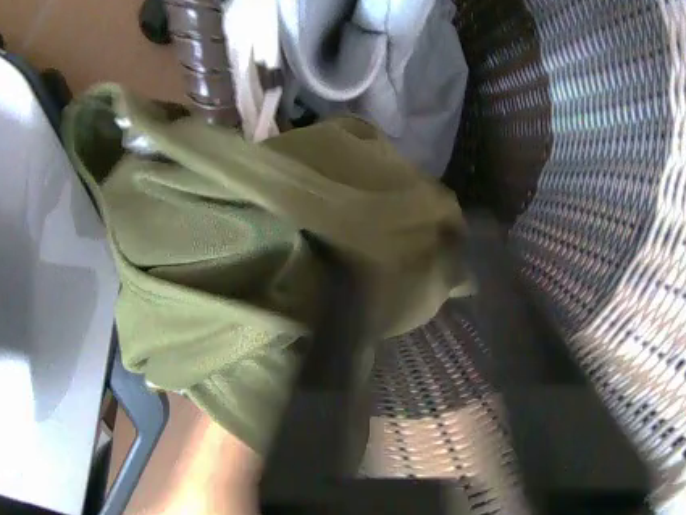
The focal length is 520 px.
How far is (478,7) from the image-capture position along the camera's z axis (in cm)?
51.5

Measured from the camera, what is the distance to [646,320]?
34.4 cm

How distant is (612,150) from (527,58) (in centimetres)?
13.6

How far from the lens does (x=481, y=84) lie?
1.843 feet

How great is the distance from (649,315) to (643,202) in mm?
85

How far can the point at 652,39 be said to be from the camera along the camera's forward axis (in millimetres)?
344

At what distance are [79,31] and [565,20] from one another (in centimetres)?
46.2

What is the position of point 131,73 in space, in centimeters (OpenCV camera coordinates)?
(-21.7, -19.0, 55.6)

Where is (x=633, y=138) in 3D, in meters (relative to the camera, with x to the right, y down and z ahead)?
(0.219, -0.090, 0.378)

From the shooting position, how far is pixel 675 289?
0.332m

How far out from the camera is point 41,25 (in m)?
0.530

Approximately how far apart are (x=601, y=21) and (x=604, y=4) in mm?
13

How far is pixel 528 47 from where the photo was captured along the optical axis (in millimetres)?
472

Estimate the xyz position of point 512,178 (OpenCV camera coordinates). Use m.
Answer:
(0.176, -0.082, 0.532)

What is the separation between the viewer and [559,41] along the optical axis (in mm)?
433

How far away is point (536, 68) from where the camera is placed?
1.546 ft
